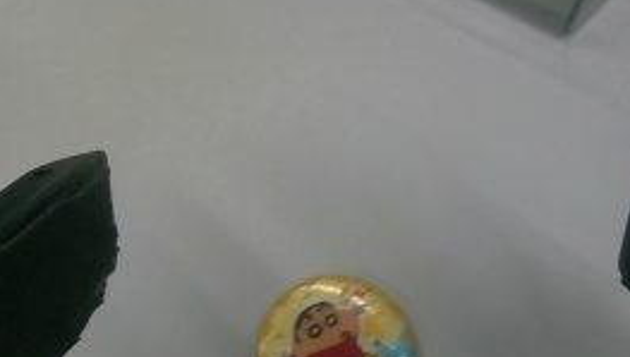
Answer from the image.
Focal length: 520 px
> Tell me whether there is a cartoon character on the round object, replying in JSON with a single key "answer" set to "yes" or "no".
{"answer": "yes"}
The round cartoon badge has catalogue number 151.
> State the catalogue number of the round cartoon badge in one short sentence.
The round cartoon badge has catalogue number 151.
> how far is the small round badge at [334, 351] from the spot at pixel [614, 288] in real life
0.087 metres
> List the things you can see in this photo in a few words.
Round cartoon badge, dark gripper fingers, pale surface, greenish-grey object corner
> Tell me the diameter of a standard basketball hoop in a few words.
18 inches (about 46 cm)
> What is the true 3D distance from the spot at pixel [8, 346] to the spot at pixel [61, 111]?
0.165 metres
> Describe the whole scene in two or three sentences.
A pale, plain surface fills most of the view, with a round, yellowish badge showing a cartoon character in red at the bottom, partly cut off by the edge. Dark gripper fingers show at the left and right edges. The corner of a greenish-grey object is visible at the top right.
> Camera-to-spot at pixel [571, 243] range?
0.169 metres
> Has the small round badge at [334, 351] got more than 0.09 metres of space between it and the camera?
yes
